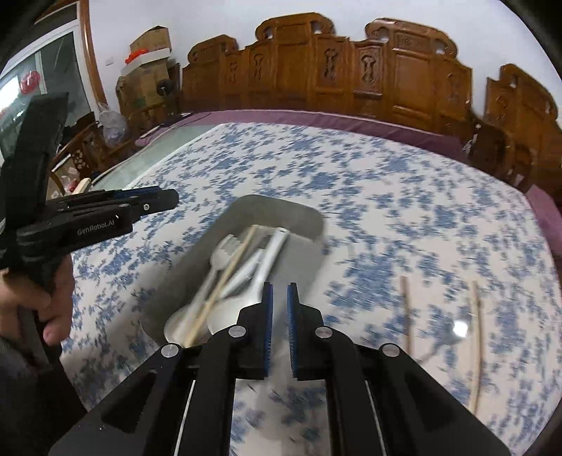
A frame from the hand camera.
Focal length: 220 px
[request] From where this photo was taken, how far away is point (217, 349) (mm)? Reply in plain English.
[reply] Seen from the camera, point (217, 349) lies at a depth of 67 mm.
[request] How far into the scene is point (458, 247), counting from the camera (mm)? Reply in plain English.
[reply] From where the picture was taken, point (458, 247) is about 242 mm away.
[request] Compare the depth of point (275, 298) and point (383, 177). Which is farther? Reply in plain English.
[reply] Between point (383, 177) and point (275, 298), the one that lies farther from the camera is point (383, 177).
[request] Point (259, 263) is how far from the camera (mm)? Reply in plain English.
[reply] Point (259, 263) has a depth from the camera of 243 mm.
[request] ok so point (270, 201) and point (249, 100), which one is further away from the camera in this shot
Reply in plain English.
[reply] In terms of distance to the camera, between point (270, 201) and point (249, 100) the larger belongs to point (249, 100).
